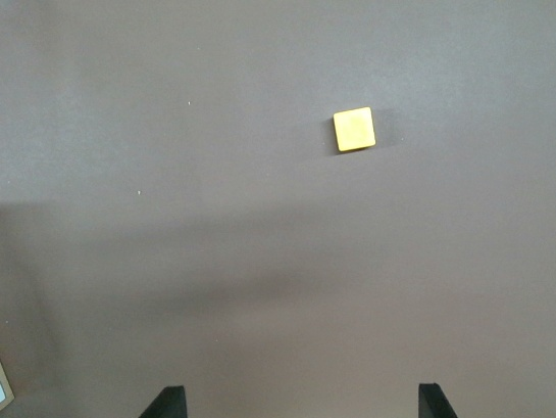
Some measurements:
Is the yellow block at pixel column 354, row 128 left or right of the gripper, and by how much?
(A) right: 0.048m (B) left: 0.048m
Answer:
A
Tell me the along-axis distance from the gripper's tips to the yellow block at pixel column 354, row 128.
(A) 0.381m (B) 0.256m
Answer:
A
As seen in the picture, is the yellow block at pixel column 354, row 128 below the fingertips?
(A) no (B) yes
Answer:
A
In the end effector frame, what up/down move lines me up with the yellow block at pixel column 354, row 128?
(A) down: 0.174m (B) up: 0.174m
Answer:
B
